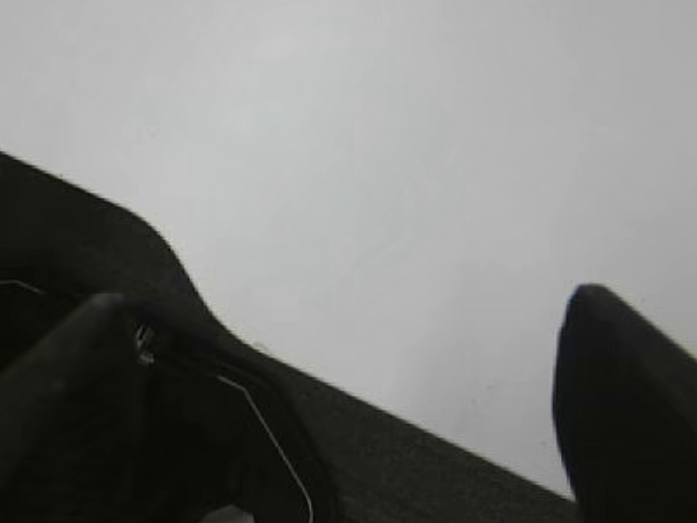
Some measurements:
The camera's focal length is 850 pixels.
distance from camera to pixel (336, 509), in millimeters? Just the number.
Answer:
960
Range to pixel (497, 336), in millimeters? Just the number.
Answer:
288
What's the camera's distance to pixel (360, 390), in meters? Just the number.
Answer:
0.29
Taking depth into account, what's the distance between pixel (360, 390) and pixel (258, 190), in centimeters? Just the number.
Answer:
8
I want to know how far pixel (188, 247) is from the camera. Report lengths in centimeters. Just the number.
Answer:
29
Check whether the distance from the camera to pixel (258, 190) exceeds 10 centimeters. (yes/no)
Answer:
Yes.
